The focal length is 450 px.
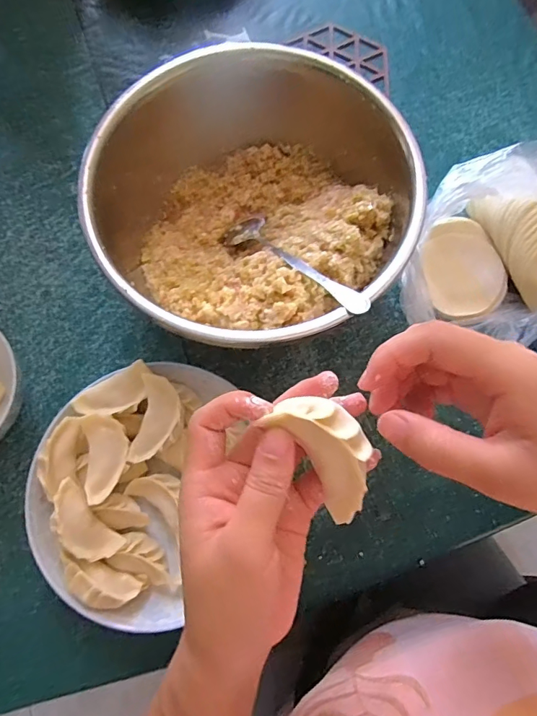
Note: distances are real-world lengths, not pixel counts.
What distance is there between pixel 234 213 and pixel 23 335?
229 mm

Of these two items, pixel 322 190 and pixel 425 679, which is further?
pixel 322 190

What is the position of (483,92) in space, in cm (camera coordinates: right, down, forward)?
(23.6, -29.0, 48.8)

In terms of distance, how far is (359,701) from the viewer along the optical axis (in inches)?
9.37

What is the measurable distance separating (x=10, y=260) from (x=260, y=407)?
1.189 feet

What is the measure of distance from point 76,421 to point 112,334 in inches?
3.85

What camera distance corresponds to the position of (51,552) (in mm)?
336

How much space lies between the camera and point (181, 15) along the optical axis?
0.514 meters

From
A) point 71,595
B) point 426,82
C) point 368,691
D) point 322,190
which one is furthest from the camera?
point 426,82

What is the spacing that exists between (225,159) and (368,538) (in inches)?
14.65

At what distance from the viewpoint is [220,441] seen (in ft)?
0.719

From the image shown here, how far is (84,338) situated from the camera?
0.417 metres

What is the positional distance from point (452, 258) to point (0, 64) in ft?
1.755

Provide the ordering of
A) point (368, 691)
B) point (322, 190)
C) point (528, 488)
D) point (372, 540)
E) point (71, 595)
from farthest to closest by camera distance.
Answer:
point (322, 190) > point (372, 540) > point (71, 595) > point (368, 691) > point (528, 488)

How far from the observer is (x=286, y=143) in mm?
442

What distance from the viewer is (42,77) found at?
49.3 centimetres

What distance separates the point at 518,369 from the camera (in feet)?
0.589

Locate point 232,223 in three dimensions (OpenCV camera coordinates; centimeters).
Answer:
(-3.3, -12.6, 41.8)

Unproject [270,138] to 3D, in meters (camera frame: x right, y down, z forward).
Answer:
(0.002, -0.222, 0.451)

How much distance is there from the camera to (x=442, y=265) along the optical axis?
0.408m

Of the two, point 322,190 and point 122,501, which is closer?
point 122,501

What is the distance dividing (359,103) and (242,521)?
0.338 meters
